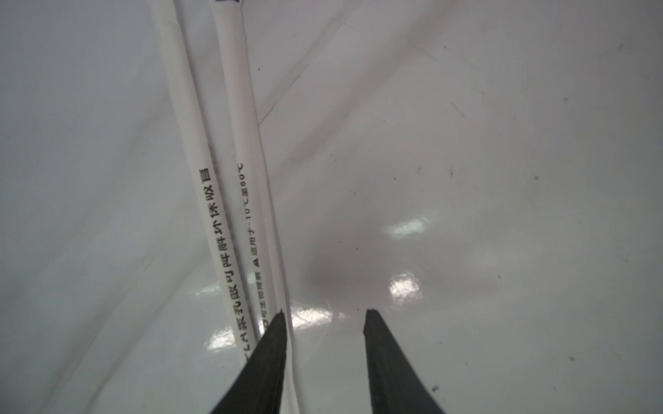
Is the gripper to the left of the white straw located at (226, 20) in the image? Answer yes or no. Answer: no
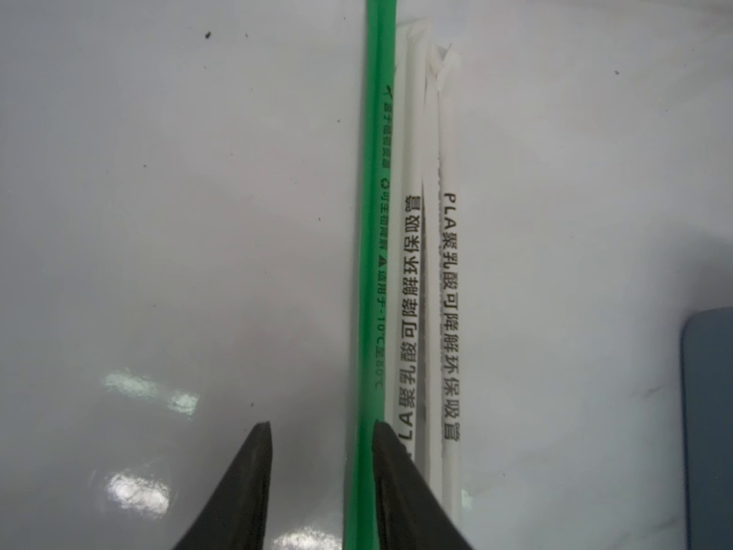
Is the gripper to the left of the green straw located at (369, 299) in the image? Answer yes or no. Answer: yes
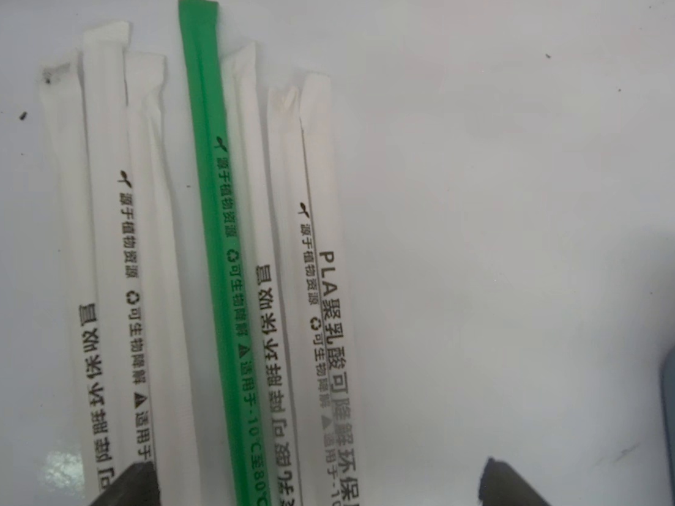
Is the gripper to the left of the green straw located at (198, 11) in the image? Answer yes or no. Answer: no
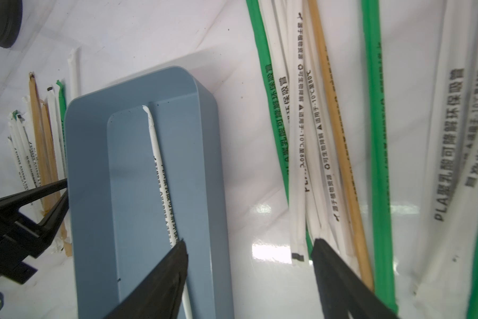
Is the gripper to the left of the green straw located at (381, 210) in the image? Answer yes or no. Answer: yes
